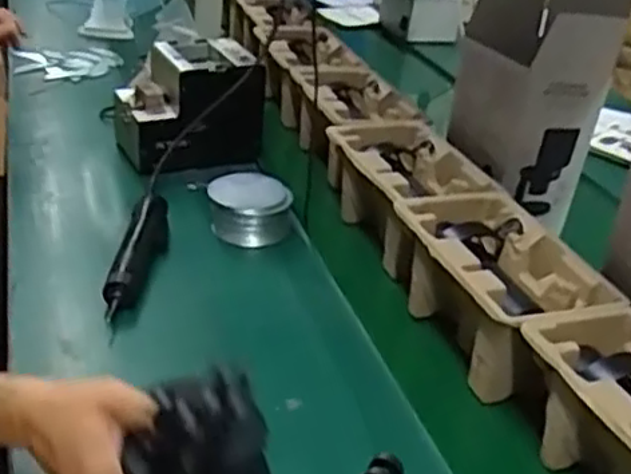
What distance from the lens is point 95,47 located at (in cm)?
158.7

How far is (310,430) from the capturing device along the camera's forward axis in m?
0.723

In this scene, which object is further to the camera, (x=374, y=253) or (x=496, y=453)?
(x=374, y=253)

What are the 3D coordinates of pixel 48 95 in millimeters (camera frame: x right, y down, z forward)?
(-430, -227, 1308)

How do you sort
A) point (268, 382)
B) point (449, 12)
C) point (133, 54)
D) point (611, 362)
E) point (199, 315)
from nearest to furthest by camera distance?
point (611, 362) → point (268, 382) → point (199, 315) → point (133, 54) → point (449, 12)

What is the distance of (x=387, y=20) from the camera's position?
1890 millimetres

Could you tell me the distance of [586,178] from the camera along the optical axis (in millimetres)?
1369

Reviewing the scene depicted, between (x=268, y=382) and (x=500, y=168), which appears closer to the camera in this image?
(x=268, y=382)

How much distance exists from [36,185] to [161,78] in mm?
228

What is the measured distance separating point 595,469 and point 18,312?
57.5cm

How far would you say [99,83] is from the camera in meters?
1.386

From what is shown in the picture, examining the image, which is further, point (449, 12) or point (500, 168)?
point (449, 12)

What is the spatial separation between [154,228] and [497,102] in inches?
17.51

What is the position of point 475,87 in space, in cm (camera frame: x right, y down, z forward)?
(19.7, -18.5, 101.4)

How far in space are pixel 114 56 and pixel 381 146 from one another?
0.687 metres

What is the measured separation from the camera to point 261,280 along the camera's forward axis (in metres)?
0.891

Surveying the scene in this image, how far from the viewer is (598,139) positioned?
1.361 m

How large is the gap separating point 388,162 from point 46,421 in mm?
554

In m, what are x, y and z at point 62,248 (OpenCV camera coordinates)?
(-0.302, 0.013, 0.972)

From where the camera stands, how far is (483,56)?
3.227 ft

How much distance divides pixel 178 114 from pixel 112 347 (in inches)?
15.09

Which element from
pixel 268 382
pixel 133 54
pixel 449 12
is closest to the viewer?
pixel 268 382

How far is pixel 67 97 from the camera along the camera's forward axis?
130.7 cm
